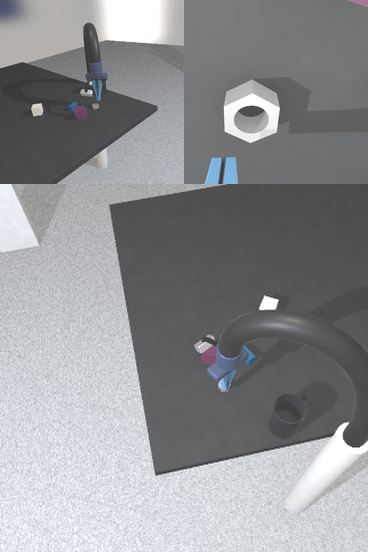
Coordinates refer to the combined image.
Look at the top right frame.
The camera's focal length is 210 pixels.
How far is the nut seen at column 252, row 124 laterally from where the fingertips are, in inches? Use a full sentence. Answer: To line the gripper up with the nut seen at column 252, row 124, it needs to move 0.6 in right.
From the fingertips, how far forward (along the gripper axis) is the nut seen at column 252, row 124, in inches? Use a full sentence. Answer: The along-axis distance from the fingertips to the nut seen at column 252, row 124 works out to 1.2 in.
